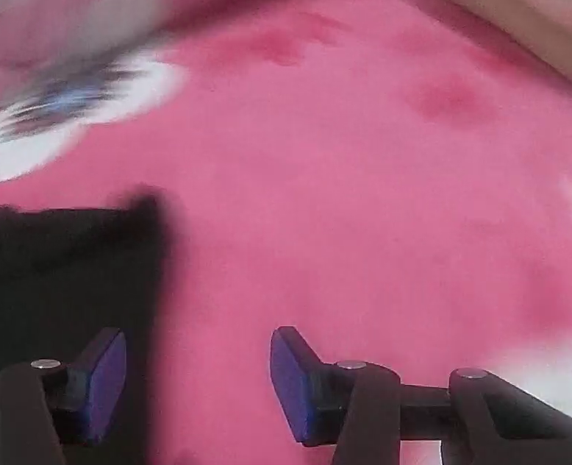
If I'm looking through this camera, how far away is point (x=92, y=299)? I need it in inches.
9.2 inches or so.
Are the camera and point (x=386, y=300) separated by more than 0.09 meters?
yes
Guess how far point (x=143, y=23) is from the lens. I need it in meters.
Looks like 0.477 meters.
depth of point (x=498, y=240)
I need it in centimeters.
It's 23.1 centimeters away.
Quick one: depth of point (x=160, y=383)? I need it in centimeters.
Close to 20.7 centimeters.
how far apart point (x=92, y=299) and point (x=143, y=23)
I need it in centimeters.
About 33.9 centimeters, straight-line.
